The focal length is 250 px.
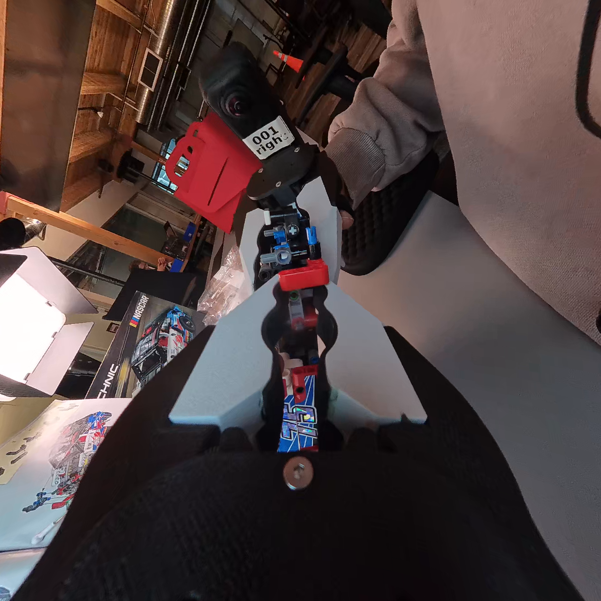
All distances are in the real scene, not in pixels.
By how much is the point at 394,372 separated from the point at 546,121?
0.153 meters

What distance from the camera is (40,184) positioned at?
3.333 meters

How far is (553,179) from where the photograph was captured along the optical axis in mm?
135

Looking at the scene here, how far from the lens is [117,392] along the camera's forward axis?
1.887 ft

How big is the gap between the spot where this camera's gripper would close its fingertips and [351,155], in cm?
20.0

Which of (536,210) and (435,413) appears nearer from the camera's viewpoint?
(435,413)

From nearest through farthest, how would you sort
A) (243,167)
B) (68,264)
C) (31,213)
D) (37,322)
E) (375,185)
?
1. (375,185)
2. (37,322)
3. (243,167)
4. (68,264)
5. (31,213)

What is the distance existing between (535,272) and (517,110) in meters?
0.102

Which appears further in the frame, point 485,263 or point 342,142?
point 342,142

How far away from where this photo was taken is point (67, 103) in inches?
119.15

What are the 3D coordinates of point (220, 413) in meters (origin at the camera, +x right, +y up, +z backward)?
(-0.021, -0.029, -0.065)

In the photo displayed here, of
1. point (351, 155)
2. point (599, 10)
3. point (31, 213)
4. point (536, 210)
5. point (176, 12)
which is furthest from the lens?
point (176, 12)

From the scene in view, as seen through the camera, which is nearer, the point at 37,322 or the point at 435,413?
the point at 435,413

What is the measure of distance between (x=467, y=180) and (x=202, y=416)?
0.254m

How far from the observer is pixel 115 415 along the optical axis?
501 millimetres

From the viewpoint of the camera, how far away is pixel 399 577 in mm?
38

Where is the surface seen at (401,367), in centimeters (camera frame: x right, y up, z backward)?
(3.1, -2.1, -7.8)

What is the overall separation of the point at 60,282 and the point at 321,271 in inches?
26.13

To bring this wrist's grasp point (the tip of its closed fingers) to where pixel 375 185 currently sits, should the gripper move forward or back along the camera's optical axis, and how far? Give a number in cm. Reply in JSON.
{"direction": "forward", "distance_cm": 15.6}

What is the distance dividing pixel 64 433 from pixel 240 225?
52.2cm

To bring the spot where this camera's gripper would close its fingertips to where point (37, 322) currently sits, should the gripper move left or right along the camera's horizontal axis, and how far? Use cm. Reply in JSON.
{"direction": "left", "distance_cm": 58.0}

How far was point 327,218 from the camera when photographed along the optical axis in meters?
0.181

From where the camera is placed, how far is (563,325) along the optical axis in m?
0.167

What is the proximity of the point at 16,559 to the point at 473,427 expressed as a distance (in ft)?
1.814

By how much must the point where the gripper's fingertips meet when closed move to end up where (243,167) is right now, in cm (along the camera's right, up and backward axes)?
(-20.7, 47.0, -76.7)

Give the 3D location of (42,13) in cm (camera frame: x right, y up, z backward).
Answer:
(-257.0, 285.3, -250.8)

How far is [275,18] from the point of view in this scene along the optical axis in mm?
4905
